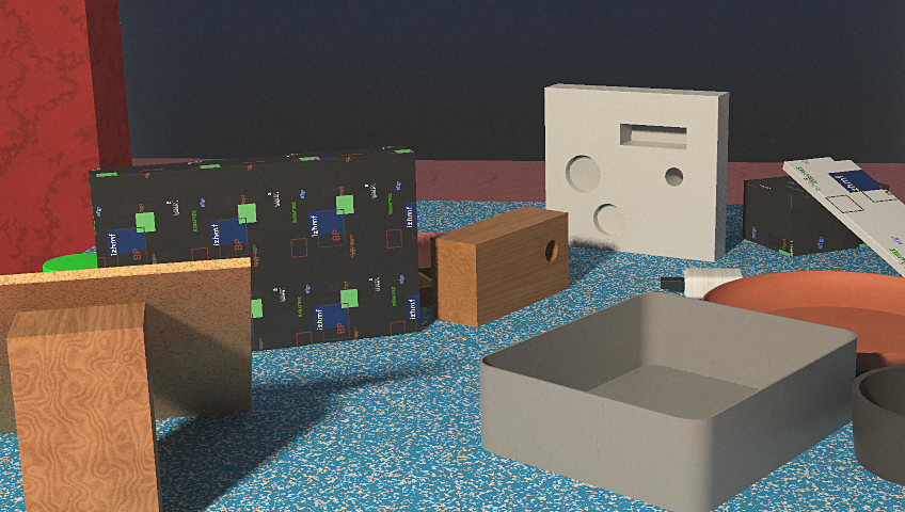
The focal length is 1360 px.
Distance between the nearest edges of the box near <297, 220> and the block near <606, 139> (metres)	0.262 m
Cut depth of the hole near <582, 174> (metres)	0.009 m
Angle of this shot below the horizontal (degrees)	15 deg
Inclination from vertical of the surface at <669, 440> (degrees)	0 deg
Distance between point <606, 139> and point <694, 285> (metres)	0.195 m
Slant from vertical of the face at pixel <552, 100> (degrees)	0 deg
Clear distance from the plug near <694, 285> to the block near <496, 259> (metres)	0.076 m
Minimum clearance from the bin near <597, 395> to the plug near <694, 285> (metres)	0.164 m
